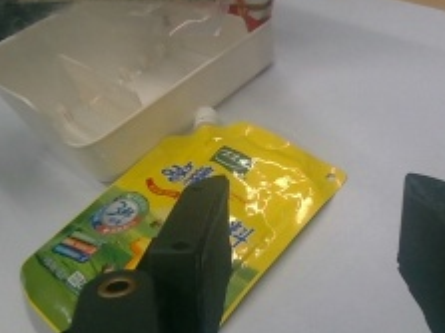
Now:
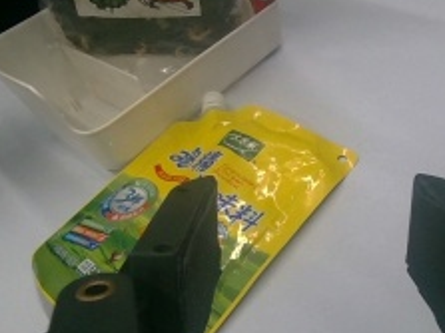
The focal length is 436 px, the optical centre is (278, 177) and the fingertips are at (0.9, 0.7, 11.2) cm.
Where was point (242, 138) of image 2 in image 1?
[233, 154]
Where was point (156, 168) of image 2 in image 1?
[148, 182]
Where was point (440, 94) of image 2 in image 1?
[425, 116]
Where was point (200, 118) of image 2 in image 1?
[192, 133]
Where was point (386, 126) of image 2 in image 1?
[373, 146]
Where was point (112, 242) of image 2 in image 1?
[103, 255]
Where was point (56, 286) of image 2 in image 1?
[45, 298]
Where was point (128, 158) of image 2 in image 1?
[120, 171]
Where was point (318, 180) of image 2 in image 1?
[307, 198]
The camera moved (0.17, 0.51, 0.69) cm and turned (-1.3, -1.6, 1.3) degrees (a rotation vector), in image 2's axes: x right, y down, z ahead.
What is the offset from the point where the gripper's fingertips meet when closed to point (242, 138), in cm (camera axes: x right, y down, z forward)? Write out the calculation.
In image 1: (233, 154)
Lens distortion: small
With the camera's turn undone = (233, 154) rotated by (1.3, 1.6, -1.3) degrees = (245, 145)
Parallax in y = 145 - 138 = 7 px, too small to triangulate
Estimated depth ≈ 32.2 cm
Right of the camera = (x - centre x) × depth / focal length = (242 - 278) × 32.2 / 436 = -2.7 cm
Down from the camera = (y - centre y) × depth / focal length = (138 - 177) × 32.2 / 436 = -2.9 cm
From the fingertips = (right, down, depth) - fingertips = (-2.7, -2.9, 32.2) - (0.9, 0.7, 11.2) = (-3.6, -3.6, 21.0) cm
Would the fingertips close on that exact spot? no
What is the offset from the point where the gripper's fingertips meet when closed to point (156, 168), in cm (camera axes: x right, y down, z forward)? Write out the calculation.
In image 1: (148, 182)
Lens distortion: small
With the camera's turn undone = (148, 182) rotated by (1.3, 1.6, -1.3) degrees = (161, 175)
Parallax in y = 175 - 168 = 7 px, too small to triangulate
Estimated depth ≈ 32.4 cm
Right of the camera = (x - centre x) × depth / focal length = (156 - 278) × 32.4 / 436 = -9.1 cm
Down from the camera = (y - centre y) × depth / focal length = (168 - 177) × 32.4 / 436 = -0.7 cm
From the fingertips = (right, down, depth) - fingertips = (-9.1, -0.7, 32.4) - (0.9, 0.7, 11.2) = (-10.0, -1.4, 21.2) cm
Would the fingertips close on that exact spot? no
